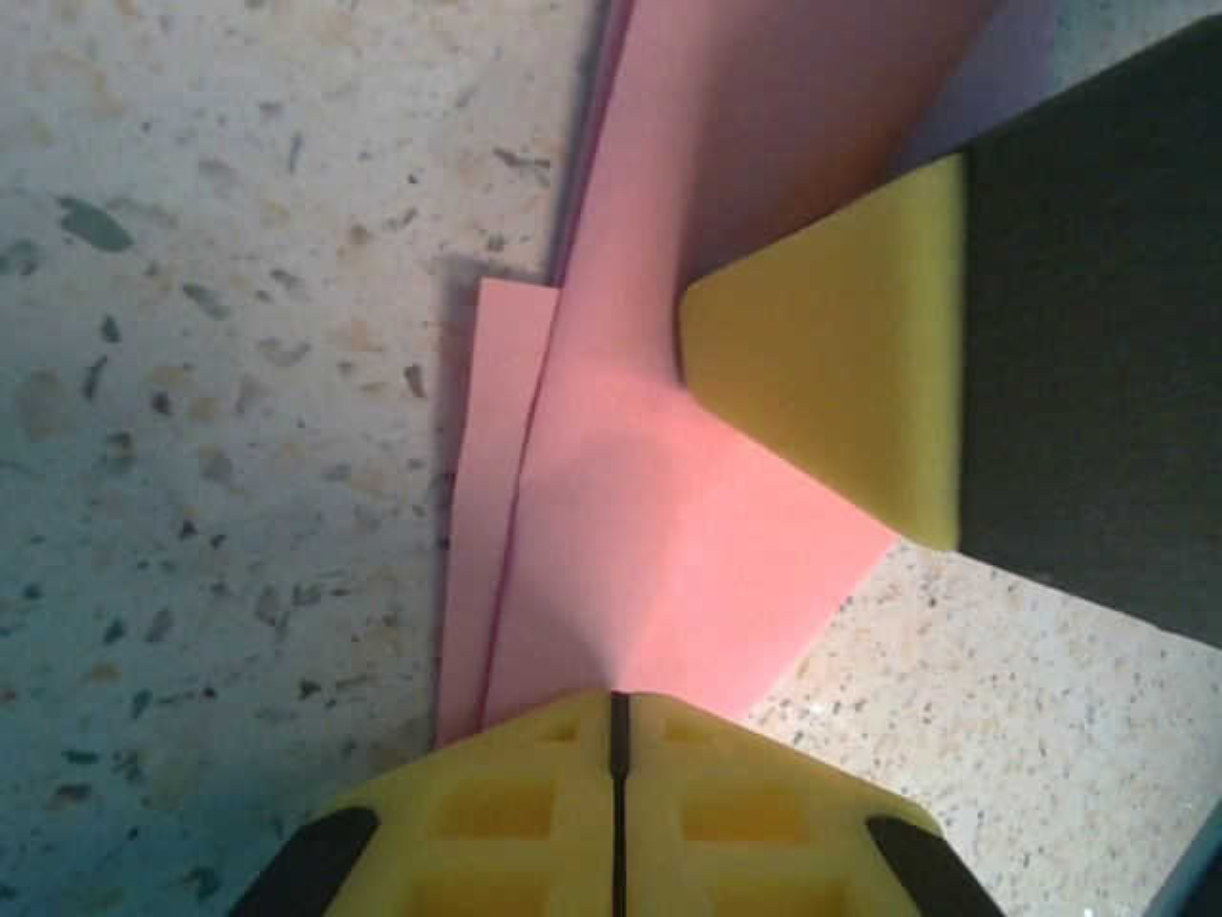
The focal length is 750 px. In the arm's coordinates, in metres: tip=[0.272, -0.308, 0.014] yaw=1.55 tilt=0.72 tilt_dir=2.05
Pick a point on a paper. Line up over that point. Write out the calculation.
Paper: pixel (676, 564)
Spot straight below the gripper: (598, 715)
Gap right in the image ~ 0.013 m
Gap up in the image ~ 0.018 m
Image right, in the arm's axes = (cos(yaw), sin(yaw)) = (cos(1.55), sin(1.55)) = (0.021, 1.000)
Image up, in the arm's axes = (-sin(yaw), cos(yaw)) = (-1.000, 0.021)
Move = gap right * image right + gap up * image up = 0.013 * (0.021, 1.000) + 0.018 * (-1.000, 0.021) = (-0.018, 0.013) m
Goal = tip + move = (0.272, -0.308) + (-0.018, 0.013) = (0.254, -0.295) m
Distance to move = sqrt((-0.018)**2 + 0.013**2) = 0.022 m
Lined up to begin with (within 0.02 m)? 0.022 >= 0.02, so no
